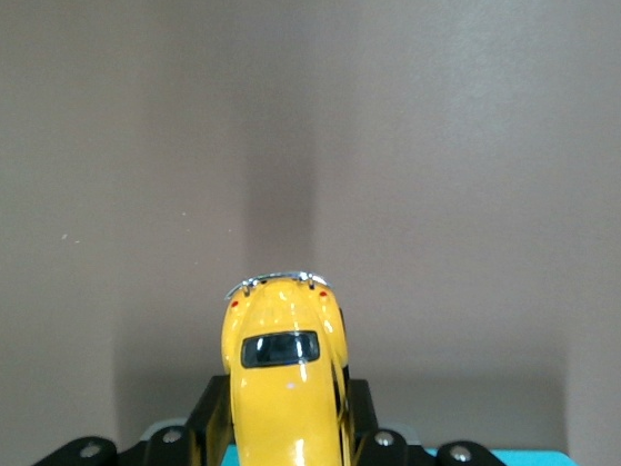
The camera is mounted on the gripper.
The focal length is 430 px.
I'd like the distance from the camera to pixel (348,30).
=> 30.1 cm
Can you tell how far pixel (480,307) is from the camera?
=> 29.8 cm
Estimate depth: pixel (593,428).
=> 29.2 cm
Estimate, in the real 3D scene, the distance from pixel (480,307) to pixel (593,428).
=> 11.8 cm
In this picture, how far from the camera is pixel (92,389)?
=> 33.3 cm
